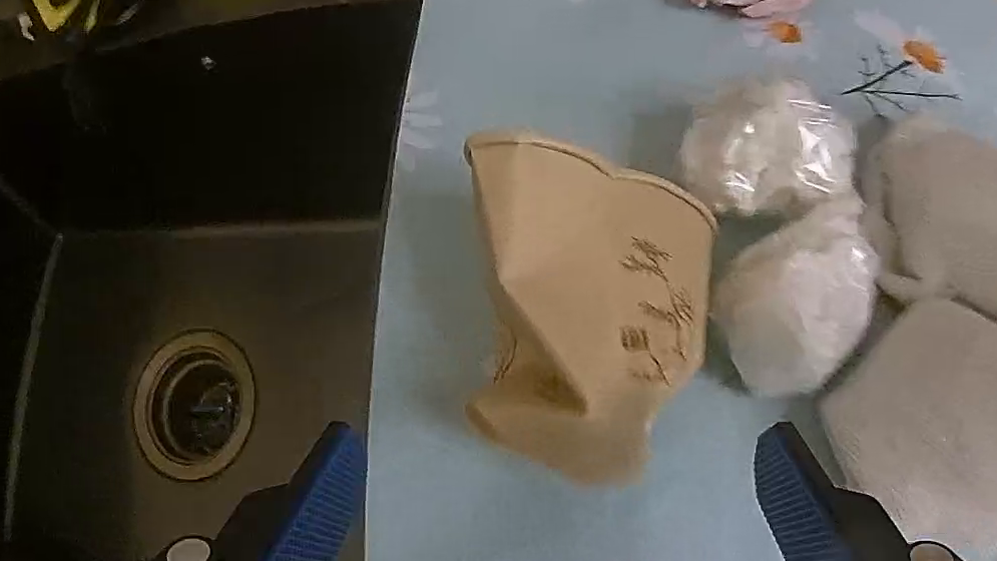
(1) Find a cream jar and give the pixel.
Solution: Not in view
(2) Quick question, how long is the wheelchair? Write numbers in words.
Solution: No wheelchair in view
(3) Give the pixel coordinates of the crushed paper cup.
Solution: <593, 306>
